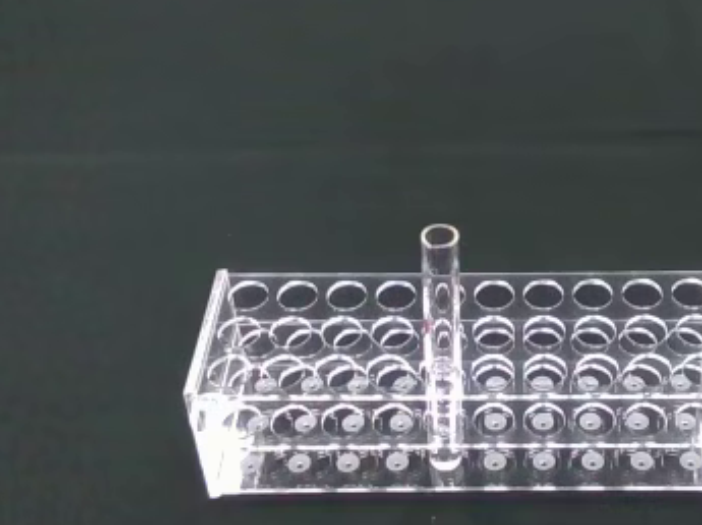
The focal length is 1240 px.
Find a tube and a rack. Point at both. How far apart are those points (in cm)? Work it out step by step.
Tube: pixel (442, 340), depth ~ 57.1 cm
Rack: pixel (464, 381), depth ~ 59.7 cm
Offset in the image plane ~ 2.5 cm
Depth offset = 59.7 - 57.1 = 2.6 cm
Straight-line distance = sqrt(offset in the image plane**2 + depth offset**2) = sqrt(2.5**2 + 2.6**2) = 3.6 cm
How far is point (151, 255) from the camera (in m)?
0.725
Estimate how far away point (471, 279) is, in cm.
62.7
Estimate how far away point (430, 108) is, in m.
0.833
